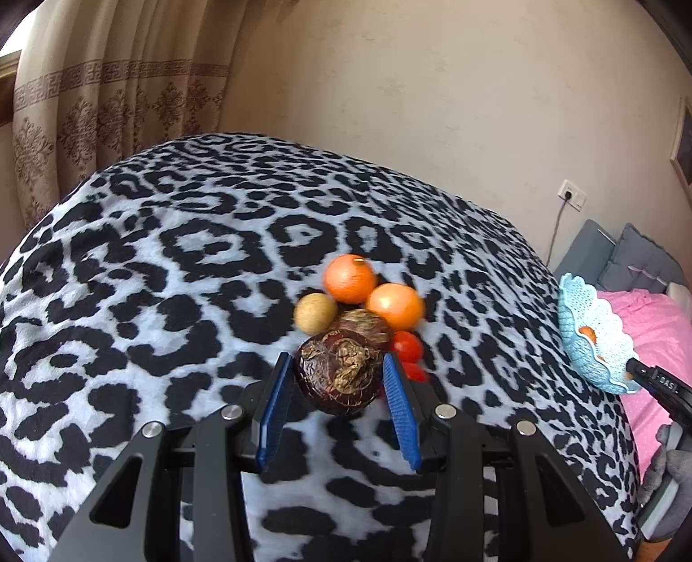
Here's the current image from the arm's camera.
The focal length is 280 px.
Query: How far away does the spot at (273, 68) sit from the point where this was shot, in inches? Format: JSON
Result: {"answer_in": 31.1}
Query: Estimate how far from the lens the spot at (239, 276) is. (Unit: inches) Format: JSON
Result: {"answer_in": 7.9}
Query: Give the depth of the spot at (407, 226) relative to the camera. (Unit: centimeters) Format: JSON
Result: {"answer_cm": 34.6}
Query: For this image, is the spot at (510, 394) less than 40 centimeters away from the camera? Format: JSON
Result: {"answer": true}
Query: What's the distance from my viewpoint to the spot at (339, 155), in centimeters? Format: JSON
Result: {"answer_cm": 48.9}
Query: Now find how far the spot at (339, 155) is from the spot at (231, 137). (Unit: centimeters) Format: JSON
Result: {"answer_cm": 20.5}
